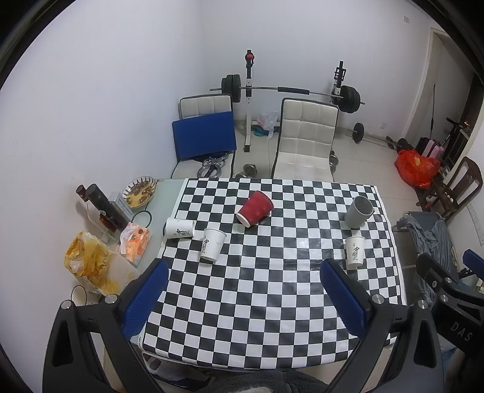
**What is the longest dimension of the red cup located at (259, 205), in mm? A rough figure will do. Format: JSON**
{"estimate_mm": 122}

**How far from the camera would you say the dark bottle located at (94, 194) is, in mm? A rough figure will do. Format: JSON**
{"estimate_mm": 441}

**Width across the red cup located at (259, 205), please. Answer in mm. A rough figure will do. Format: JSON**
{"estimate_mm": 77}

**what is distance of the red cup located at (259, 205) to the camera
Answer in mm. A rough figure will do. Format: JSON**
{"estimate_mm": 609}

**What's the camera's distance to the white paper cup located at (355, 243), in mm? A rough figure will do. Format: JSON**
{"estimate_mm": 511}

